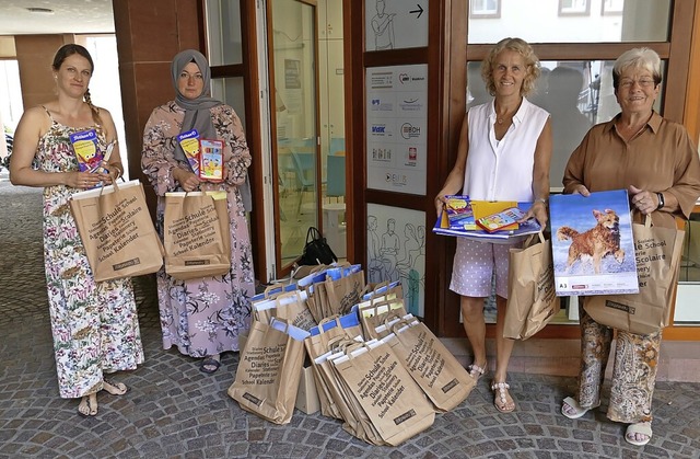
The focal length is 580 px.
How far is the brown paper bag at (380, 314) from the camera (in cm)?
279.1
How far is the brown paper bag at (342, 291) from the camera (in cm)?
295.9
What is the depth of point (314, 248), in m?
3.63
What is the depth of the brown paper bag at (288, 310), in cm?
282.4
